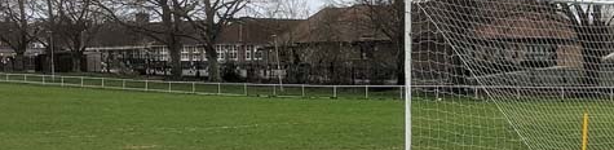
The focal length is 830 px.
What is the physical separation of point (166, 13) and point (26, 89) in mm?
7643

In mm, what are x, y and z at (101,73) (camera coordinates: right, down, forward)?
(-14118, -153, 59419)

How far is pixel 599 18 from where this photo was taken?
14000mm

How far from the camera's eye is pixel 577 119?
18.6 metres

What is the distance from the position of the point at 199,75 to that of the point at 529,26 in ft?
123

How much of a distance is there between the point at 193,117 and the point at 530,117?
368 inches

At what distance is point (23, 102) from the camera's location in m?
30.3

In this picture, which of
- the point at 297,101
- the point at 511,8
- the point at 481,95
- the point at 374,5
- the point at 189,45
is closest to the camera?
the point at 511,8

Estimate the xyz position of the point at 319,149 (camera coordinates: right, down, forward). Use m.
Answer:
(0.23, 1.24, 13.97)

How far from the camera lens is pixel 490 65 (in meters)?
12.4

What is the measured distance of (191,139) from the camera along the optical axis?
649 inches

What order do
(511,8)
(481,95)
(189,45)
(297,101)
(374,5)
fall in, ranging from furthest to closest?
(189,45) > (374,5) > (297,101) > (481,95) > (511,8)

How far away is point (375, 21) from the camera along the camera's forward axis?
1403 inches

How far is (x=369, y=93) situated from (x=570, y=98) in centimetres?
1556

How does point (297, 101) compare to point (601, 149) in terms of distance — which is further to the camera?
point (297, 101)

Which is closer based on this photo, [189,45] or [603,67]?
[603,67]

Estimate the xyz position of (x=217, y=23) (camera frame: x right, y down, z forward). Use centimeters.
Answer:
(-458, -267, 4400)

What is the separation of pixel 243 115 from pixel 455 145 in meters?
10.00

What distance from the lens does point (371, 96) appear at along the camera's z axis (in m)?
32.6

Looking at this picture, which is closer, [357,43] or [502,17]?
[502,17]

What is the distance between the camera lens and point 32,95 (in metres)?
35.8

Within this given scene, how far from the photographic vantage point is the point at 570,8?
1333cm

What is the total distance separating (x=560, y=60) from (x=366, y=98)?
1545cm
